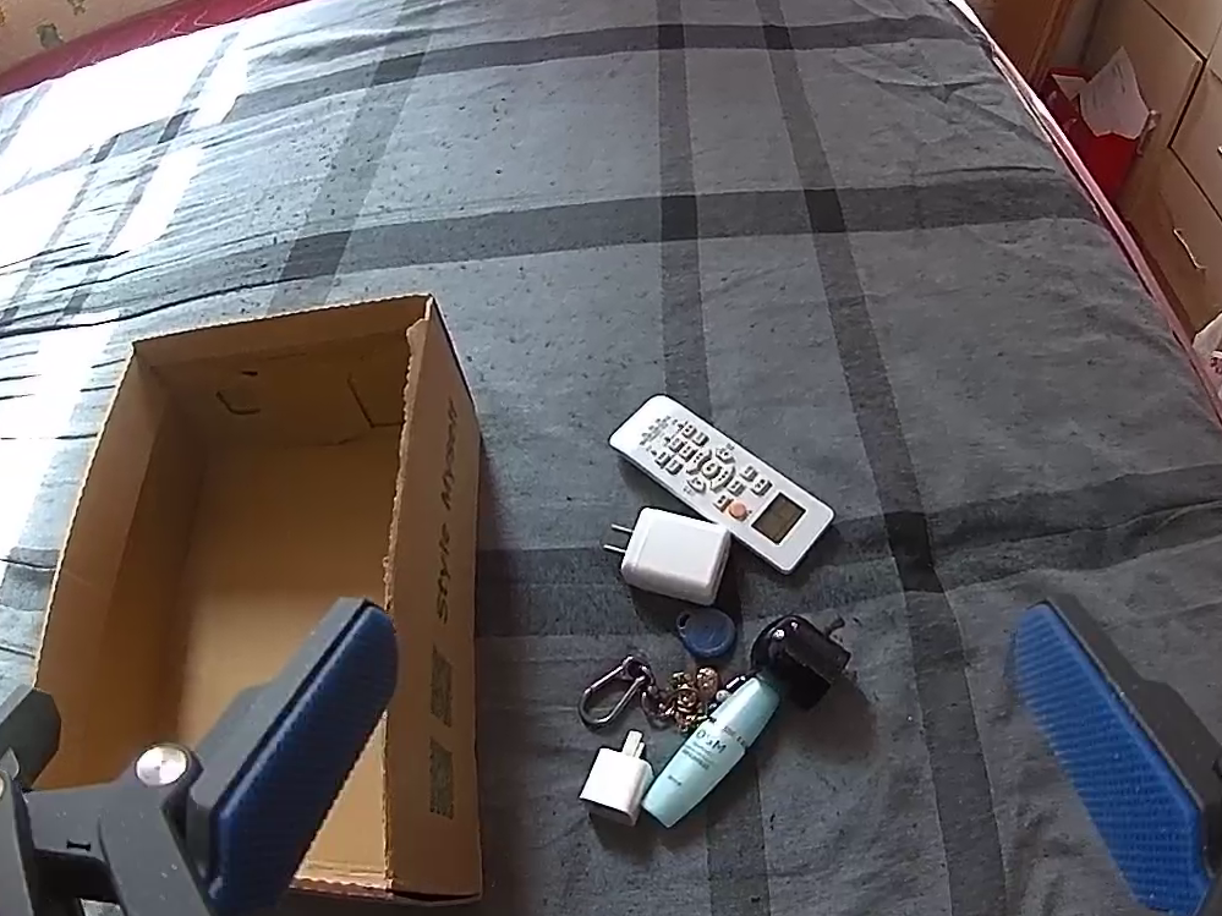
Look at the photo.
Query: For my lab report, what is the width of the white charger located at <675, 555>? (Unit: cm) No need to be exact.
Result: 5 cm
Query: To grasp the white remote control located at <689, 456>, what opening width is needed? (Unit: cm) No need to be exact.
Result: 5 cm
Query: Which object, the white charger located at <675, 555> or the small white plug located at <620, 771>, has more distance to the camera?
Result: The white charger
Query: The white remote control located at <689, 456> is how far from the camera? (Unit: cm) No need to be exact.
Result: 44 cm
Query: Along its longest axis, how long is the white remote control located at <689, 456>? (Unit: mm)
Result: 132 mm
